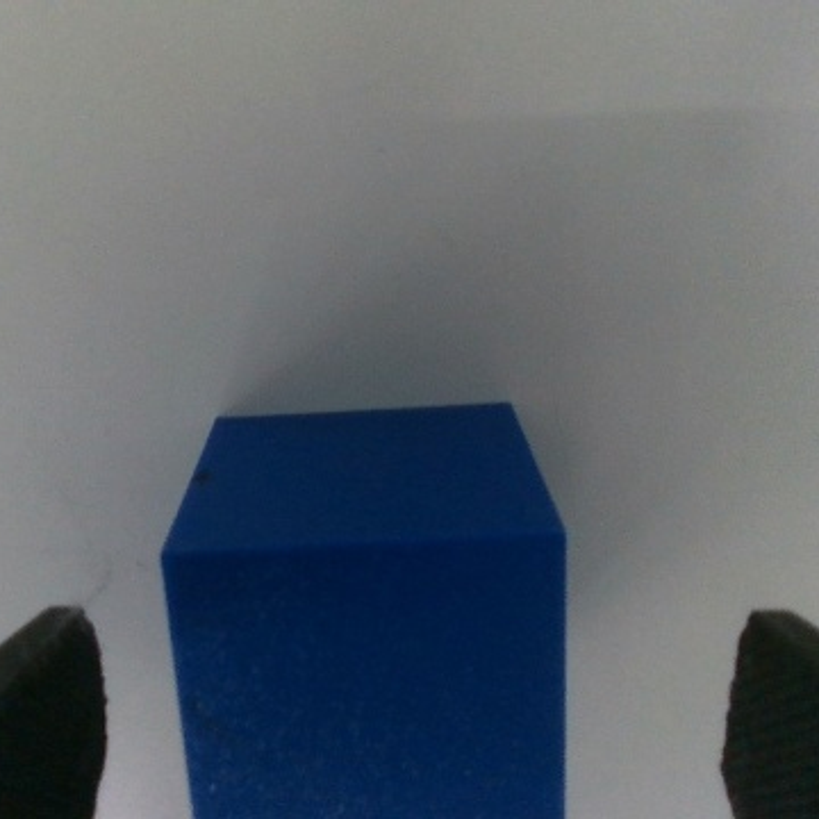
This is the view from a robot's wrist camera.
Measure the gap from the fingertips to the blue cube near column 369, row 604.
2.0 centimeters.

